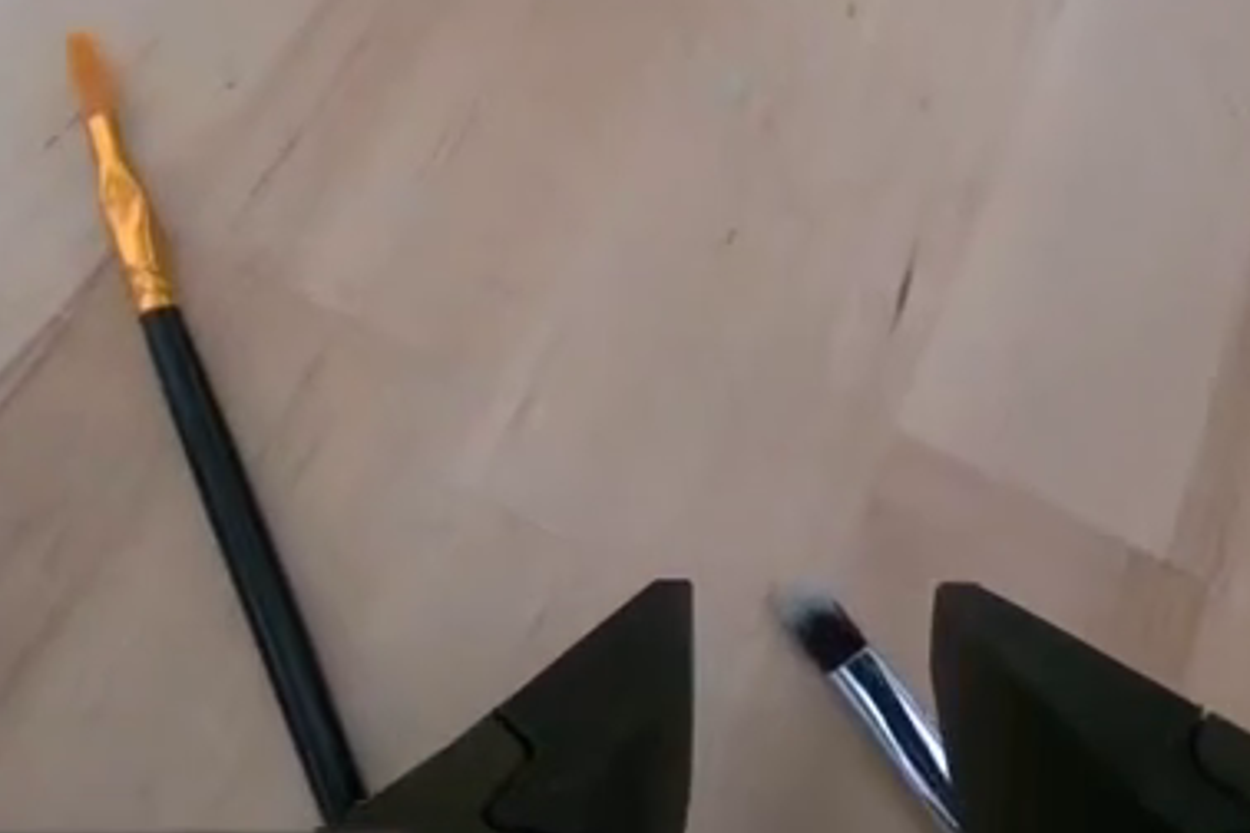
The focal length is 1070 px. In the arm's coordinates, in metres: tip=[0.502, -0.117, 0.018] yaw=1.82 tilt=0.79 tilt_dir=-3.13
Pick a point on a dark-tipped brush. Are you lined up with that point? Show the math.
Dark-tipped brush: at (877, 705)
Going straight down, the gripper lands at: (784, 667)
Gap right in the image ≈ 0.010 m
Gap up in the image ≈ -0.004 m
Image right, in the arm's axes = (cos(yaw), sin(yaw)) = (cos(1.82), sin(1.82)) = (-0.247, 0.969)
Image up, in the arm's axes = (-sin(yaw), cos(yaw)) = (-0.969, -0.247)
Move = gap right × image right + gap up × image up = 0.010 × (-0.247, 0.969) + (-0.004) × (-0.969, -0.247) = (0.001, 0.011) m
Target = tip + move = (0.502, -0.117) + (0.001, 0.011) = (0.503, -0.106) m
Length of the move = √(0.001² + 0.011²) = 0.011 m
Lined up (within 0.02 m)? 0.011 < 0.02, so yes
